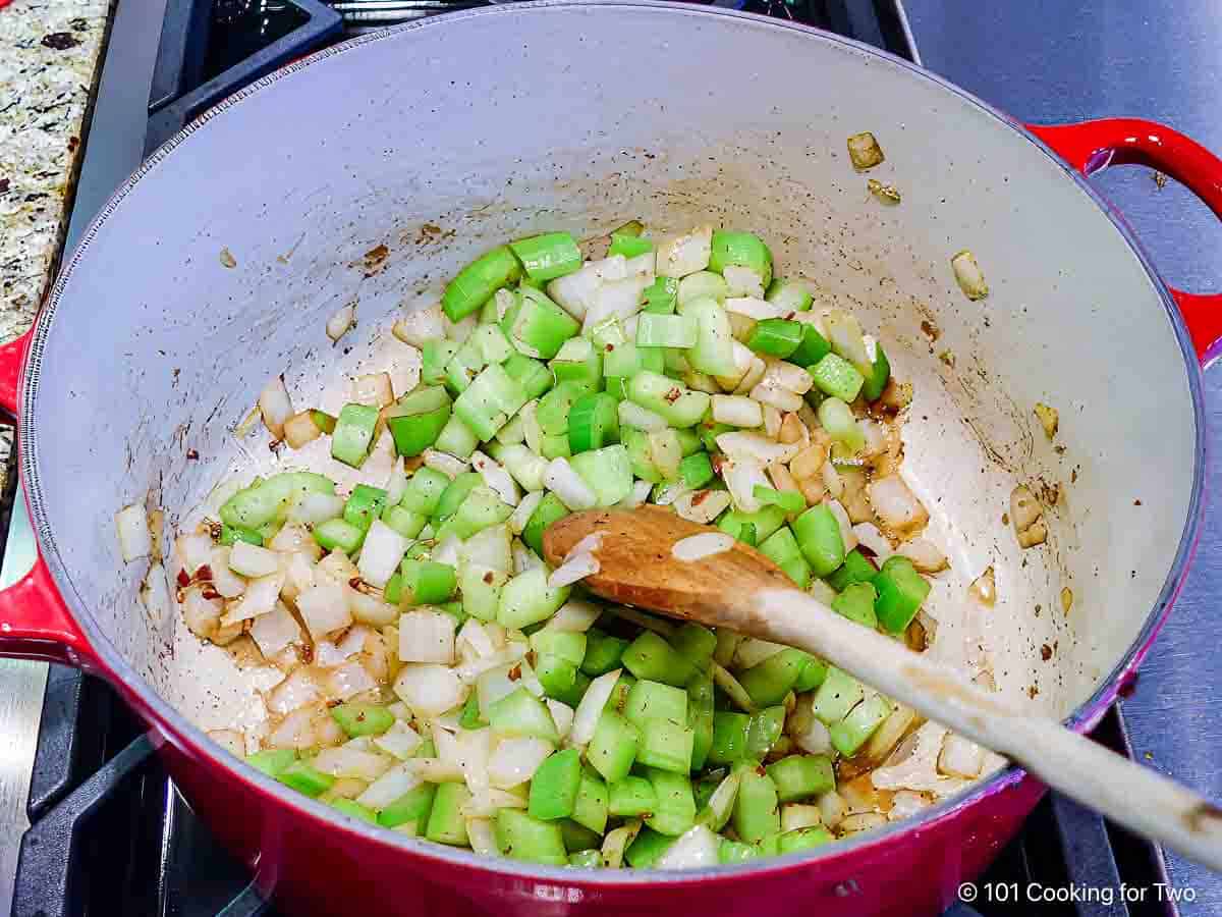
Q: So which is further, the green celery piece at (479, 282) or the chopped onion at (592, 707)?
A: The green celery piece
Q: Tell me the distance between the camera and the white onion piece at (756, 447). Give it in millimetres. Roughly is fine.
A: 491 millimetres
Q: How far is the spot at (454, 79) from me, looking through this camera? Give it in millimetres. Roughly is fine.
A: 476 millimetres
